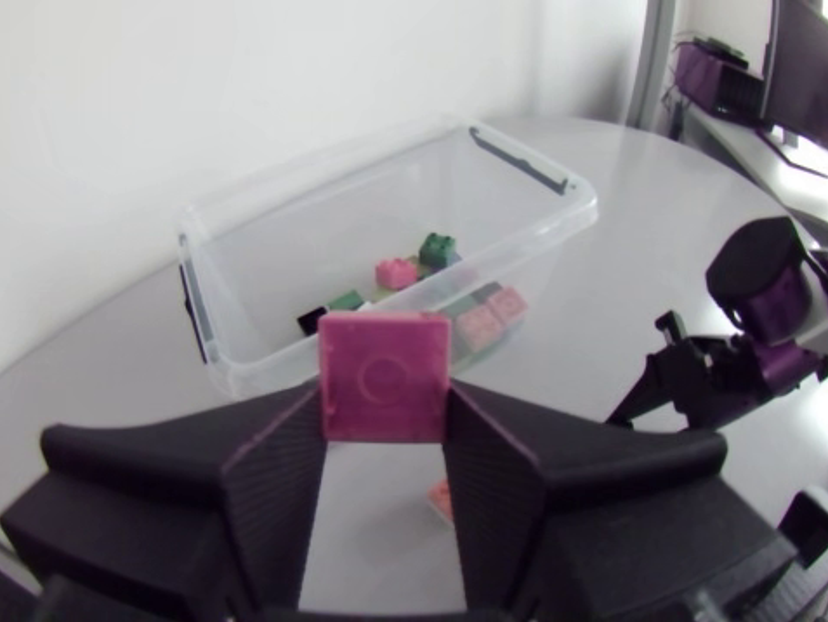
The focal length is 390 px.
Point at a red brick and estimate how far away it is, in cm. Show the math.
Location: (386, 376)
Edges: (320, 376), (448, 376)
Apparent size = 448 − 320 = 128 px
True size ≈ 3.0 cm
Distance = focal length × true size / apparent size = 390 × 3.0 / 128 = 9.1 cm
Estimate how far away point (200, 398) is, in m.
0.362
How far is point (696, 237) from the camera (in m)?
0.470
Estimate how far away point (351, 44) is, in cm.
50.3
